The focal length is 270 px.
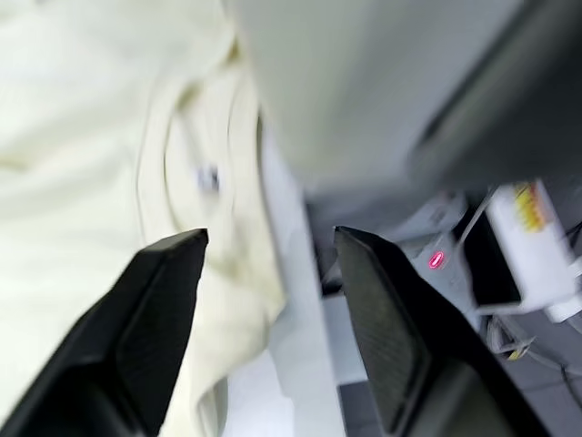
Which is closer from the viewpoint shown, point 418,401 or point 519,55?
point 418,401

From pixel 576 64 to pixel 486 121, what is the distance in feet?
0.106

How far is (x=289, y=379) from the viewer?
0.503ft

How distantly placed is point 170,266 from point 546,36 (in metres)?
0.140

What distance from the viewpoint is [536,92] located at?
0.326 ft

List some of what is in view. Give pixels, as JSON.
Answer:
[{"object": "collar", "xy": [196, 173]}]

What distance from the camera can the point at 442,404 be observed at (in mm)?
53

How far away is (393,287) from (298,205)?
11.1 centimetres

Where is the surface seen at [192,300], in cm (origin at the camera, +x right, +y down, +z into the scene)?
(-3.1, 2.3, 8.8)

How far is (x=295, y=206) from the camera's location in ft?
0.550

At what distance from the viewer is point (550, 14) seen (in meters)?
0.077

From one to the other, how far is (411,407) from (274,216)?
0.128 meters

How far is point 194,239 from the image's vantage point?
0.093 metres

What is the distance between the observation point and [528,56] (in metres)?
0.090

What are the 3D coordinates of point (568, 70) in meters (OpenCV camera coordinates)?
(0.092, -0.053, 0.088)

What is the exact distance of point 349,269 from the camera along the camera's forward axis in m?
0.086
